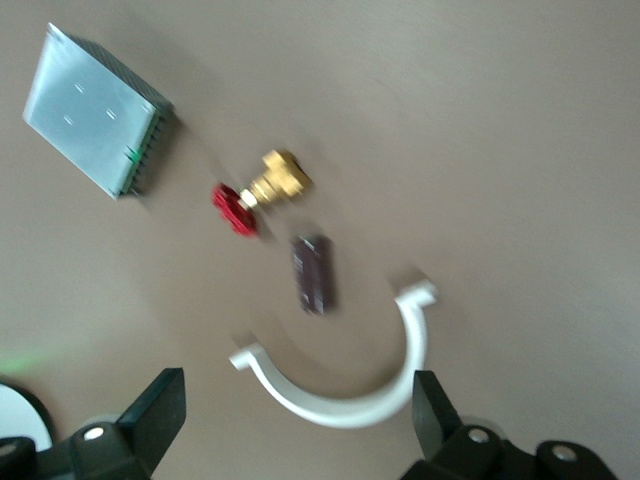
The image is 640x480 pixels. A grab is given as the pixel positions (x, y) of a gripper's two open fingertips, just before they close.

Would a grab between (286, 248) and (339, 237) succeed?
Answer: Yes

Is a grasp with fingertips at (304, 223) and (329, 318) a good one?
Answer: Yes

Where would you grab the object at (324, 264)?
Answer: [[294, 272], [341, 269]]

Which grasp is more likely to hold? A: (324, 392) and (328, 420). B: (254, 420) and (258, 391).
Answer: A

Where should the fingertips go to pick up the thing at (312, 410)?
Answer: [[304, 368], [324, 433]]

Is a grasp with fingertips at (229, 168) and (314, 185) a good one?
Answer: Yes

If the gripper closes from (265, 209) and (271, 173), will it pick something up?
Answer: No

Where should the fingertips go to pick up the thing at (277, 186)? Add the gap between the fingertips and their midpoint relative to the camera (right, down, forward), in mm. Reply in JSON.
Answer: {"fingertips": [[255, 170], [286, 214]], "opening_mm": 46, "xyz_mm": [-45, -44, 331]}

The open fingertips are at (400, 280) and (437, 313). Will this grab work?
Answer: Yes

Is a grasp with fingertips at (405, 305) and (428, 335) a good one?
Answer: No

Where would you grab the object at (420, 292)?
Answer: [[393, 317], [440, 325]]

